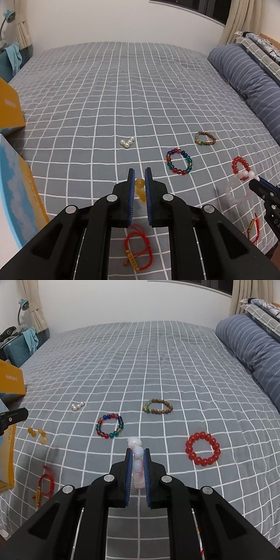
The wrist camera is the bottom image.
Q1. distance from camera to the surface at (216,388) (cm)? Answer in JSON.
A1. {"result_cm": 36.4}

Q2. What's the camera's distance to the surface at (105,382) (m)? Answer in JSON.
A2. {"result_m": 0.394}

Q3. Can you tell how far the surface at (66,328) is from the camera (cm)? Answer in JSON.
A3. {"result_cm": 85.9}

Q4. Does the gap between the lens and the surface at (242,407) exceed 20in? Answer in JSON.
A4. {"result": false}

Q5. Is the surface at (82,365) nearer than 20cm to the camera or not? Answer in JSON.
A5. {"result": false}

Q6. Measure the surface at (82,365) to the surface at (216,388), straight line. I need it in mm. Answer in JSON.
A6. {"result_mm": 521}

